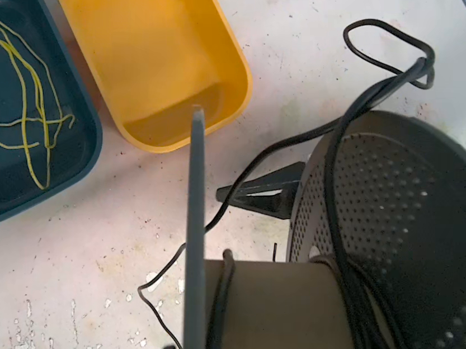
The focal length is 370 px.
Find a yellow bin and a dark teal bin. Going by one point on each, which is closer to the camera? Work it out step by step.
Yellow bin: pixel (142, 21), depth: about 48.0 cm
Dark teal bin: pixel (13, 210), depth: about 35.5 cm
Depths: 35.5 < 48.0
Closer to the camera: dark teal bin
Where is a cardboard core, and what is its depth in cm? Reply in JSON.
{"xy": [293, 335], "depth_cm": 11.2}
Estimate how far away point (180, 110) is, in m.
0.470
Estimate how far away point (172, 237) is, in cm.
44.6
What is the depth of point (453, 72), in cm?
57.8
